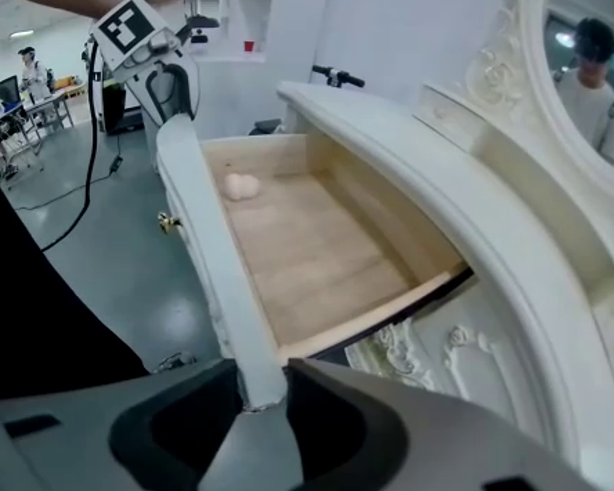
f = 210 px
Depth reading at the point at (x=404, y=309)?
roughly 7.0 inches

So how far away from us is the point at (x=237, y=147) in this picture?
roughly 11.7 inches

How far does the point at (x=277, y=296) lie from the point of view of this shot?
roughly 9.0 inches

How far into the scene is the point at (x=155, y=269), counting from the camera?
roughly 32.4 inches

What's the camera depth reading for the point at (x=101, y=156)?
roughly 47.7 inches

